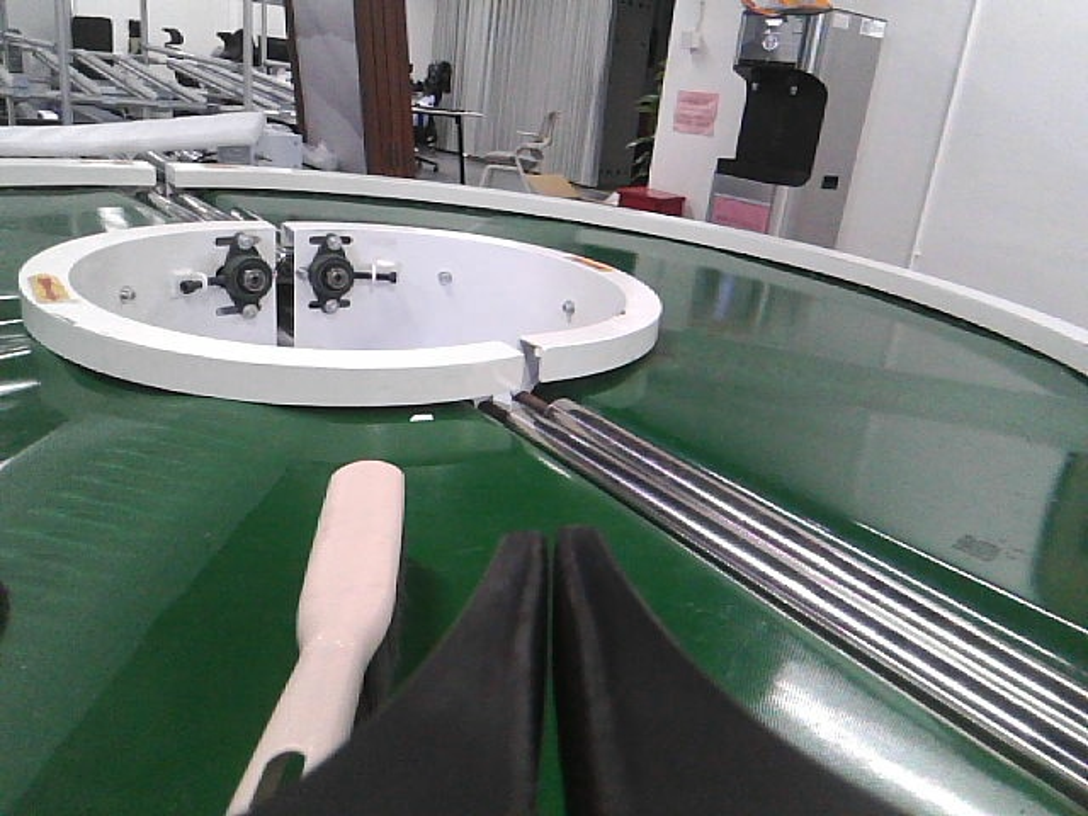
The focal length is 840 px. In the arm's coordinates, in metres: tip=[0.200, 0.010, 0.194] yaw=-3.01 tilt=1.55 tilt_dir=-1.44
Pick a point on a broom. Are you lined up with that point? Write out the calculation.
Broom: at (351, 585)
Spot straight below the gripper: below the picture
Error right in the picture ≈ -0.060 m
Error up in the picture ≈ 0.177 m
Picture right, in the arm's axes = (cos(yaw), sin(yaw)) = (cos(-3.01), sin(-3.01)) = (-0.991, -0.131)
Picture up, in the arm's axes = (-sin(yaw), cos(yaw)) = (0.131, -0.991)
Move = error right · picture right + error up · picture up = -0.060 · (-0.991, -0.131) + 0.177 · (0.131, -0.991) = (0.083, -0.168) m
Goal = tip + move = (0.200, 0.010) + (0.083, -0.168) = (0.283, -0.158) m
Distance to move = √(0.083² + (-0.168)²) = 0.187 m
Lined up (within 0.02 m)? 0.187 ≥ 0.02, so no
